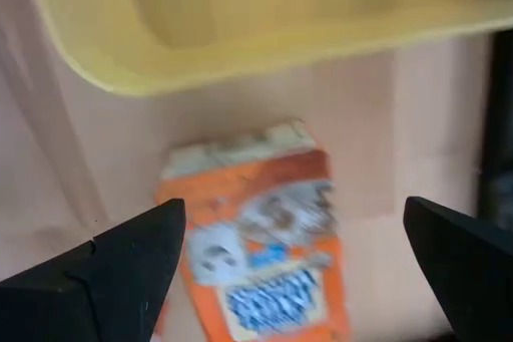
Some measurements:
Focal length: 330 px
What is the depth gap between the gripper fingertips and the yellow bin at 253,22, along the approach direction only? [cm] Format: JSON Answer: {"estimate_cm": 6.7}
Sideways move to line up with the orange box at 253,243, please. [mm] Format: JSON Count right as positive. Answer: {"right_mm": -18}
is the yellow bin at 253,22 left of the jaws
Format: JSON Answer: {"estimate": true}
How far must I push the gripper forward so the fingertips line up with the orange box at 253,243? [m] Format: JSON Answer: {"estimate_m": 0.026}
